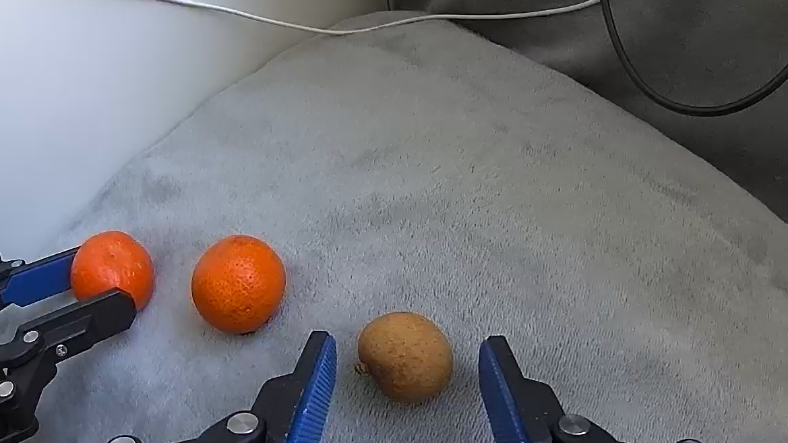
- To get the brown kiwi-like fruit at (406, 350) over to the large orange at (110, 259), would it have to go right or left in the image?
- left
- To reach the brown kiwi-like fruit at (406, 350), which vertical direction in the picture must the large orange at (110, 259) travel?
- down
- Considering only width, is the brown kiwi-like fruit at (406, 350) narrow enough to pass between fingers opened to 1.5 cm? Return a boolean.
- false
